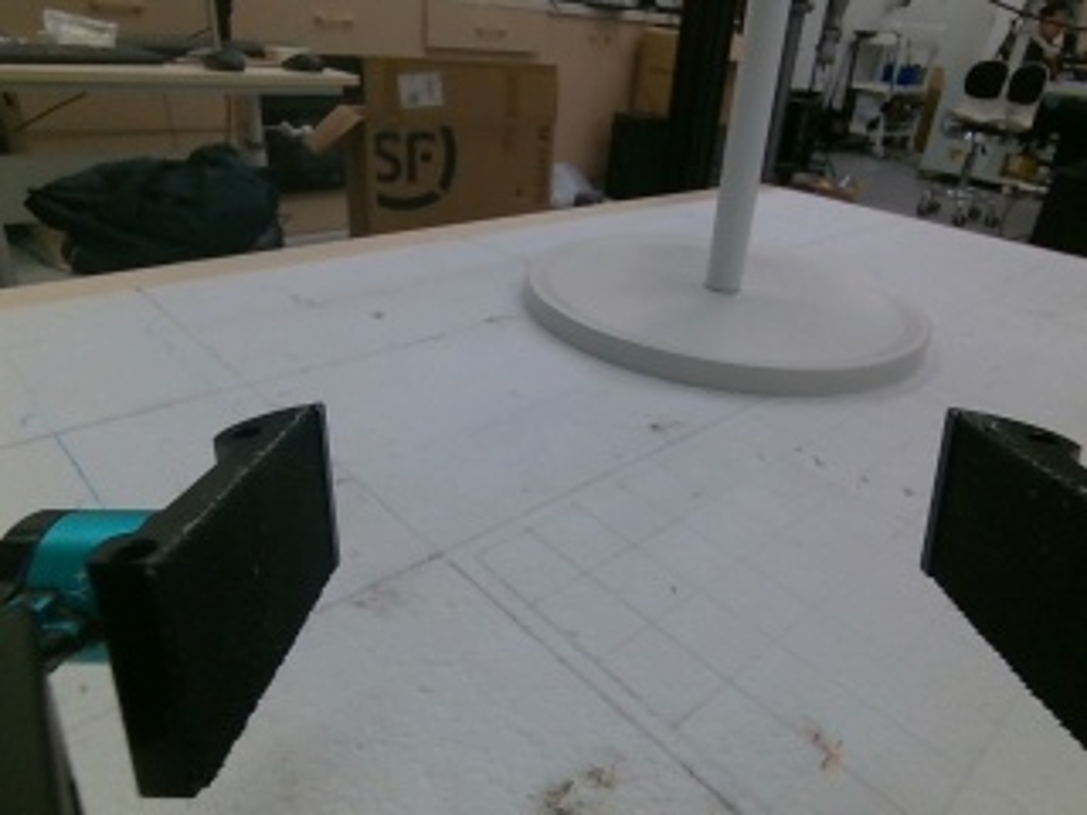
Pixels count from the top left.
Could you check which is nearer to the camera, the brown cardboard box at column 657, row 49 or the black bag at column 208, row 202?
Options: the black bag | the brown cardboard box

the black bag

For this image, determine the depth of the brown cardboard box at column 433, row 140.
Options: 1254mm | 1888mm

1888mm

